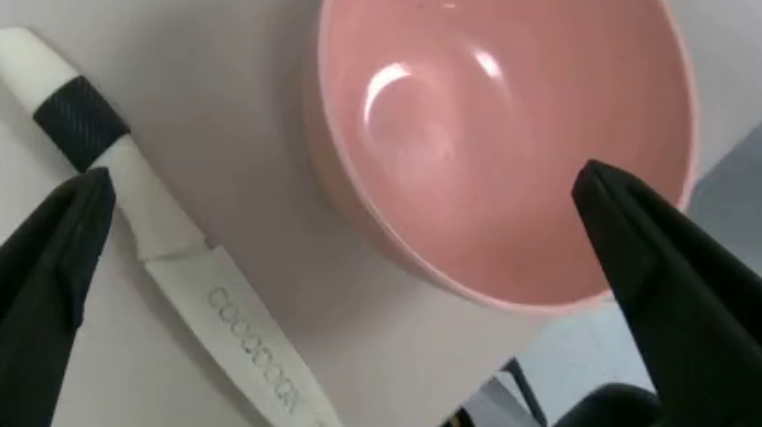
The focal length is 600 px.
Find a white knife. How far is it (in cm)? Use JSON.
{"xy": [194, 271], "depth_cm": 21.8}
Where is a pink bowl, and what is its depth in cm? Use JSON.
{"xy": [505, 74], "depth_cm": 25.8}
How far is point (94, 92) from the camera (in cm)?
21.4
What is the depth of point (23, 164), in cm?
21.2
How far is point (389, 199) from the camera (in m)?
0.250
